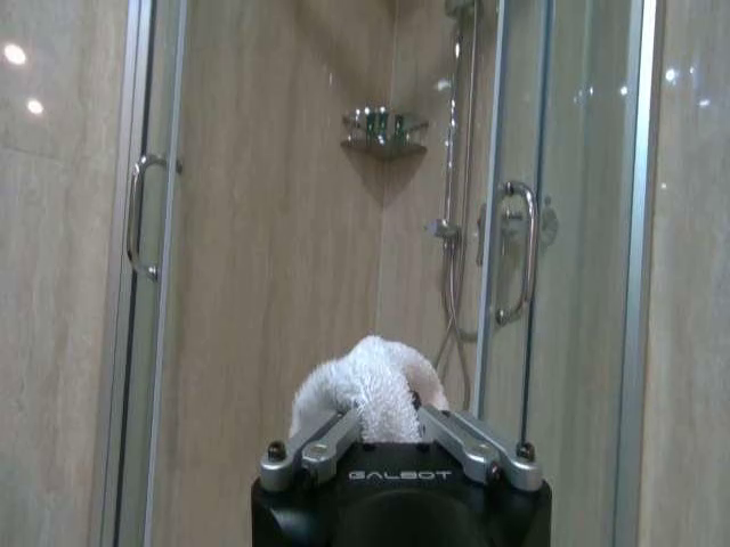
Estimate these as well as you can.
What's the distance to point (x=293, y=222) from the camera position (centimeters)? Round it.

Point (x=293, y=222) sits about 116 centimeters away.

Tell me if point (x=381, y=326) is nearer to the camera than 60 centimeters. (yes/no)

No.

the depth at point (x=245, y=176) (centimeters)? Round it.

Close to 111 centimeters.

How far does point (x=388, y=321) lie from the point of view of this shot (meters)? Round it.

It's about 1.28 meters away.

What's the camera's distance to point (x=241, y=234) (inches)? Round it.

Maybe 43 inches.

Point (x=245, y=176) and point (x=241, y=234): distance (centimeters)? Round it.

I get 13 centimeters.

